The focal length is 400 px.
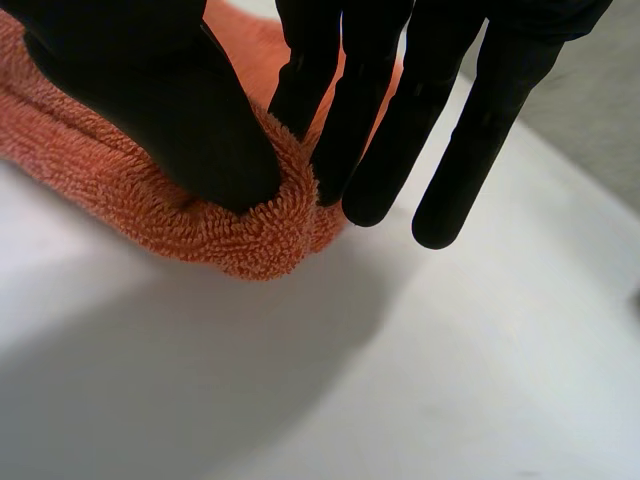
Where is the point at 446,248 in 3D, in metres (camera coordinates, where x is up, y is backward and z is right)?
(-0.007, -0.234, 0.077)

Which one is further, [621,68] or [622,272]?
[621,68]

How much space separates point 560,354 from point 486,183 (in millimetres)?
165

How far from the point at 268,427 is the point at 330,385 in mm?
27

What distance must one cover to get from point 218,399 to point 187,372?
1.2 cm

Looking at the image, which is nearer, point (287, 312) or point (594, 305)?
point (287, 312)

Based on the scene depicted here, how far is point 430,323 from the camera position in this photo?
182mm

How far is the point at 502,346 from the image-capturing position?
0.643 feet

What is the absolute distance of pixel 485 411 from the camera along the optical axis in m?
0.162

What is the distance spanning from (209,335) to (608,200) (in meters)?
0.615

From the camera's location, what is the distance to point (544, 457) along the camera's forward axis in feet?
0.523

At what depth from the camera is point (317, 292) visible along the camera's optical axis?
16.3 centimetres

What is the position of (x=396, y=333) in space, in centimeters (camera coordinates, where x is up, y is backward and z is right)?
(-4.1, -16.7, 3.4)

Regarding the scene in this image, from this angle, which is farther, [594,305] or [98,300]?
[594,305]

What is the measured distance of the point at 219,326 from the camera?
13.3 centimetres

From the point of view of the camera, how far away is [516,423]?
16.5 cm

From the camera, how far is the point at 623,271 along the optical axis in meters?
0.357
